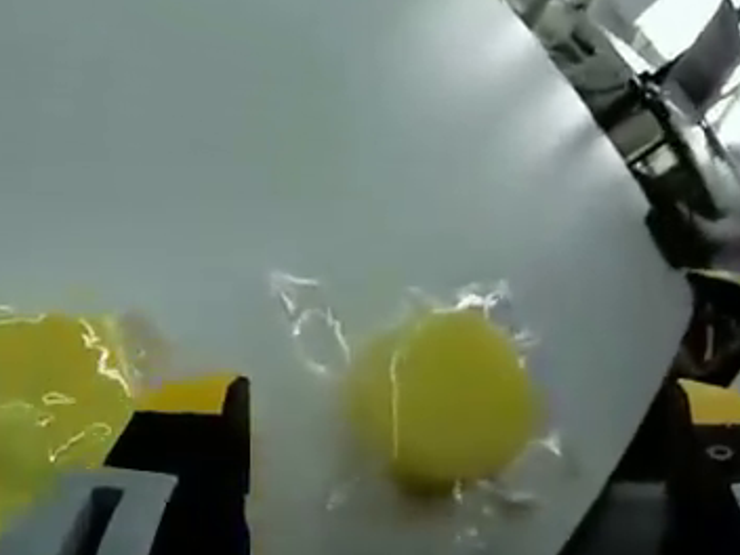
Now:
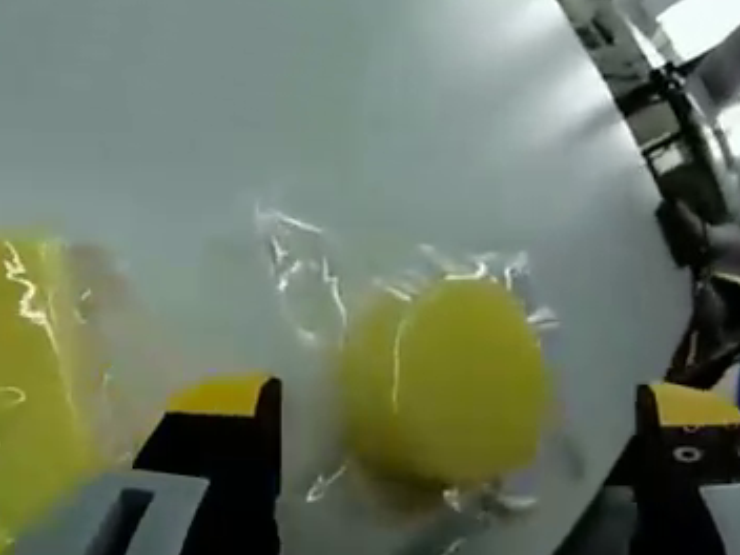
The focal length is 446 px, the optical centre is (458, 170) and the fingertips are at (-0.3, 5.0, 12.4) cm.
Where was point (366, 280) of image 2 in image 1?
[365, 321]
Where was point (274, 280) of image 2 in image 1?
[288, 328]
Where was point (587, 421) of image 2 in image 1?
[579, 428]
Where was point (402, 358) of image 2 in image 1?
[399, 382]
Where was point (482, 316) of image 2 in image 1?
[464, 343]
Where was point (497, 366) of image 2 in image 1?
[479, 382]
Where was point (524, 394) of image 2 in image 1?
[506, 404]
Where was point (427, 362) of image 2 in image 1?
[420, 385]
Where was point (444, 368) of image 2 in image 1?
[435, 389]
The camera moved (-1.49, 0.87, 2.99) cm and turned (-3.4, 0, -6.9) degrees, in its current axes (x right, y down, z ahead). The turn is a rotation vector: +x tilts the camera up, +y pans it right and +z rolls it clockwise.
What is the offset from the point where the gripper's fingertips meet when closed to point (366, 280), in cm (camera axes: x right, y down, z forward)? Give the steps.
In image 1: (365, 321)
Lens distortion: too large to triangulate
Estimated depth ≈ 17.8 cm
Right of the camera ≈ -3.8 cm
Down from the camera ≈ 4.5 cm
Offset = (right, down, depth) - fingertips = (-3.8, 4.5, 17.8) - (-0.3, 5.0, 12.4) = (-3.5, -0.5, 5.4) cm
Between the fingers? no
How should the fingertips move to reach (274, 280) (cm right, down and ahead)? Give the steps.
In image 1: (288, 328)
Lens distortion: too large to triangulate
Estimated depth ≈ 14.6 cm
Right of the camera ≈ -6.6 cm
Down from the camera ≈ 3.9 cm
Offset = (right, down, depth) - fingertips = (-6.6, 3.9, 14.6) - (-0.3, 5.0, 12.4) = (-6.3, -1.1, 2.2) cm
Between the fingers? no
